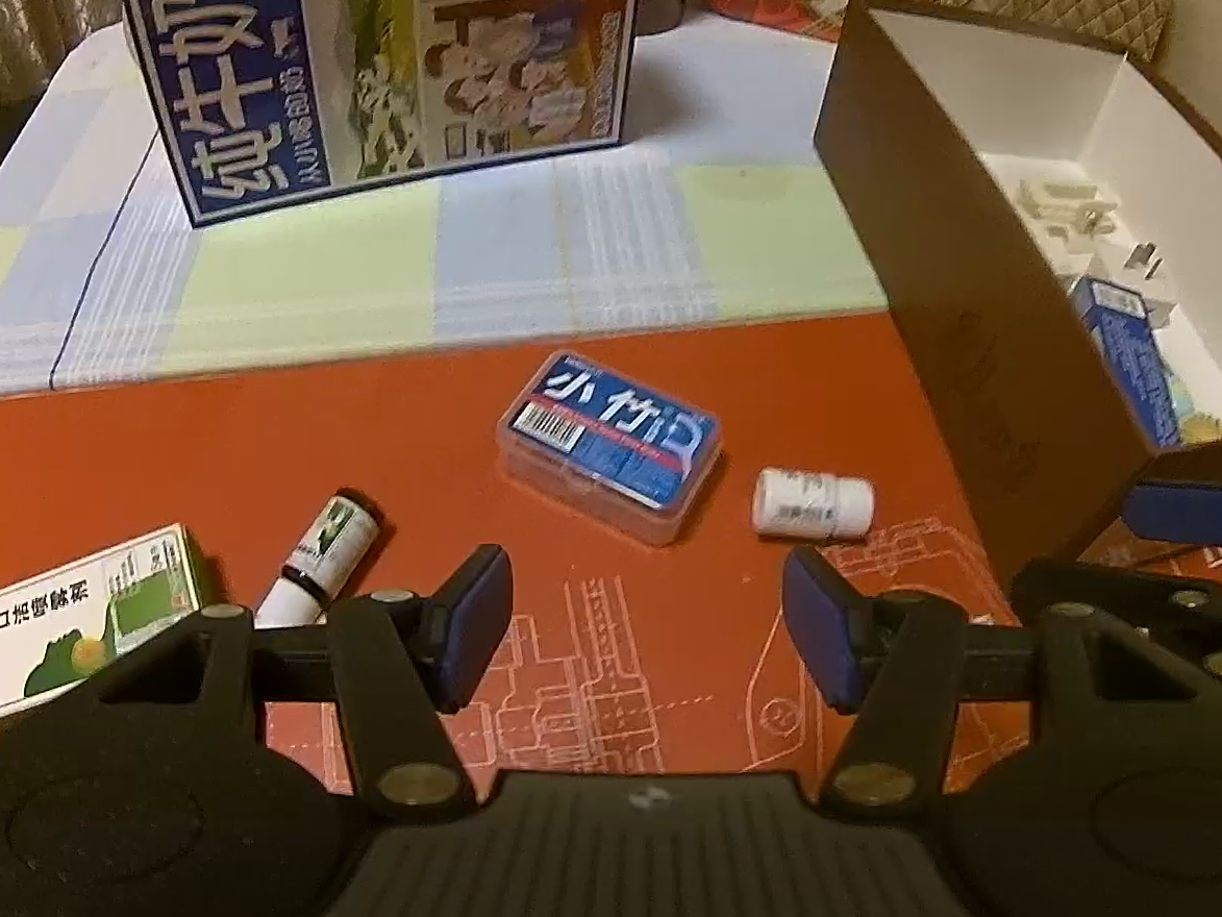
<question>False or true: from the camera, it is false that the small white bottle at pixel 812,501 is left of the dark-capped tube?
(a) true
(b) false</question>
<answer>(a) true</answer>
<question>Someone told to hand over the right one of the dark-capped tube and the small white bottle at pixel 812,501, as seen in this photo, gives the dark-capped tube. Was that wrong?
(a) no
(b) yes</question>
<answer>(b) yes</answer>
<question>Suppose the picture is shown in a mirror. Does the green-and-white carton at pixel 88,619 then appear on the left?
(a) no
(b) yes</question>
<answer>(a) no</answer>
